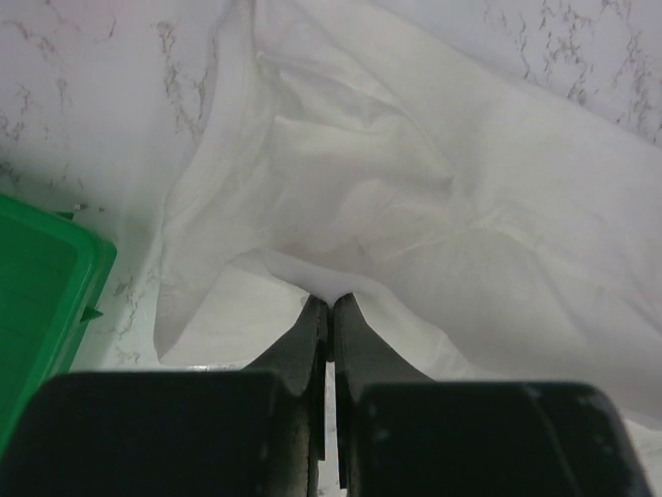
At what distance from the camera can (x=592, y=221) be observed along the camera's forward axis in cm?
32.2

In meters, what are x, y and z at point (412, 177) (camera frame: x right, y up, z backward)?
(0.057, 0.055, -0.307)

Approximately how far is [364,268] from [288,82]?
0.483ft

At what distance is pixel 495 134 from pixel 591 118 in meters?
0.079

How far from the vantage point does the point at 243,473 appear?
0.098 feet

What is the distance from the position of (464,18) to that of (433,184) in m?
0.130

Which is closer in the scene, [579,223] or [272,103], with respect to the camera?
[272,103]

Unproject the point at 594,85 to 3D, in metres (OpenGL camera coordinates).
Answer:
(0.204, 0.130, -0.318)

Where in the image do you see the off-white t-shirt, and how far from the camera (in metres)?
(434, 207), 0.312 metres

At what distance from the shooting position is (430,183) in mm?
311

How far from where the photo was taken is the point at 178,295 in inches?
11.58

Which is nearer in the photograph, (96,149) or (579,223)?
(96,149)

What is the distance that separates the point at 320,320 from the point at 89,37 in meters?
0.304

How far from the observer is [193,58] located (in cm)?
29.7

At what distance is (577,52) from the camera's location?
1.035 feet

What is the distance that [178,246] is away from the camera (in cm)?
29.2

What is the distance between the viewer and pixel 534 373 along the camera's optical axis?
0.327 meters

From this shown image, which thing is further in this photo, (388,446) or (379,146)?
(379,146)
